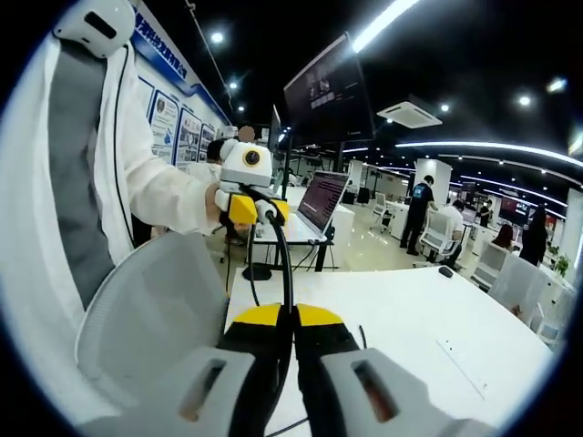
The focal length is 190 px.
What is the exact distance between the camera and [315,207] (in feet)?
2.610

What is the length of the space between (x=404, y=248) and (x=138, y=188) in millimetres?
4073

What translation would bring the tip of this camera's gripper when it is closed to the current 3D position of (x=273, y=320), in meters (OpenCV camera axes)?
(-0.012, -0.012, -0.041)

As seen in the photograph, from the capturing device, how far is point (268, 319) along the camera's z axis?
0.282 feet

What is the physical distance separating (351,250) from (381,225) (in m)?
1.878

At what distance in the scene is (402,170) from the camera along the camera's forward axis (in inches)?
206.56

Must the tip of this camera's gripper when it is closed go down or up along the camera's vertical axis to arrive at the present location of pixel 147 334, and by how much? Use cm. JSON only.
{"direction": "down", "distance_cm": 11.8}

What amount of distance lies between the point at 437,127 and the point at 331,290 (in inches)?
170.75

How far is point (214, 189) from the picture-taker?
30.0 centimetres

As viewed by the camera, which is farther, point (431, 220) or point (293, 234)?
point (431, 220)

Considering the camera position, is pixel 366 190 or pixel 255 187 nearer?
pixel 255 187

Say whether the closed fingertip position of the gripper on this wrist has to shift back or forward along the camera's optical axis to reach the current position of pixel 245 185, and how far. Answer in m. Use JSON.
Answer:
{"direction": "forward", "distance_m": 0.158}

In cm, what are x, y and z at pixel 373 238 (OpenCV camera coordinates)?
(176.2, 38.3, 385.1)

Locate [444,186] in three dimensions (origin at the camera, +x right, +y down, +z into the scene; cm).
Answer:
(469.4, -104.4, 443.9)

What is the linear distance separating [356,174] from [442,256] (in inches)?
141.77

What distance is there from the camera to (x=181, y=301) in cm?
31.8

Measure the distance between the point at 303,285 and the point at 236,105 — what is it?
4.849 metres

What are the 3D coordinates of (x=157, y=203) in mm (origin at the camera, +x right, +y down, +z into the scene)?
(-250, -31, 295)

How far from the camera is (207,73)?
2285mm

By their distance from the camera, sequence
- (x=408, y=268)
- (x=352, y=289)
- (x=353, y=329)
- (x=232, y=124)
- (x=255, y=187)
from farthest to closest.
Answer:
(x=232, y=124)
(x=408, y=268)
(x=352, y=289)
(x=353, y=329)
(x=255, y=187)

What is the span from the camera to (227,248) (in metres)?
2.394

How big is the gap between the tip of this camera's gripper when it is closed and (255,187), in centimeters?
20.6

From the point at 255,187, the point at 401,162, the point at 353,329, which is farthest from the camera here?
the point at 401,162

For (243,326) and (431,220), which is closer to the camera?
(243,326)

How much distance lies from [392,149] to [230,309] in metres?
5.923

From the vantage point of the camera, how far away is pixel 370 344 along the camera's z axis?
37.7 centimetres

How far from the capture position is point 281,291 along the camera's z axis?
581 millimetres
